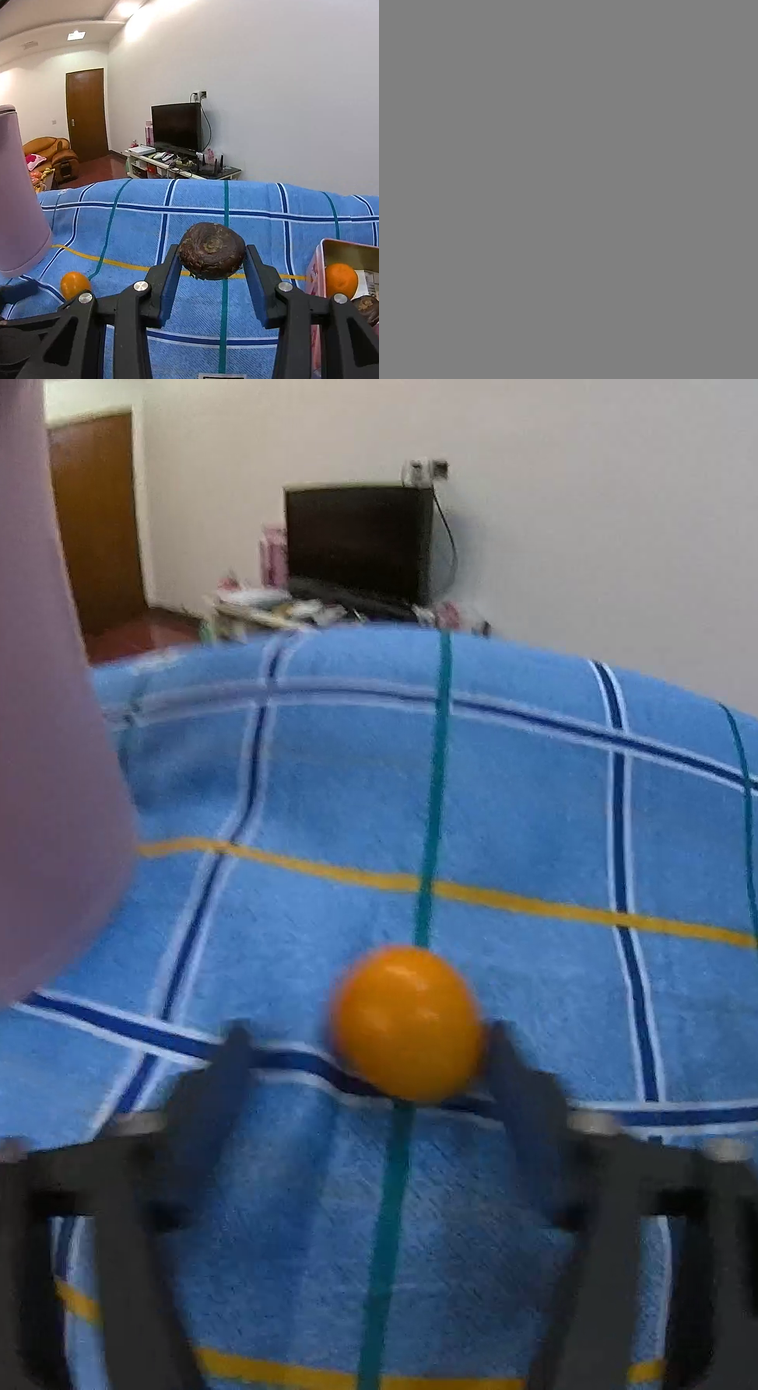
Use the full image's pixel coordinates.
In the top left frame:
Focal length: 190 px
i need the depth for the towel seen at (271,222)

0.233 m

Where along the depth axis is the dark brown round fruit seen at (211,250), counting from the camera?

0.106 m

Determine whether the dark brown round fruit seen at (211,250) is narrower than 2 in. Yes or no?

yes

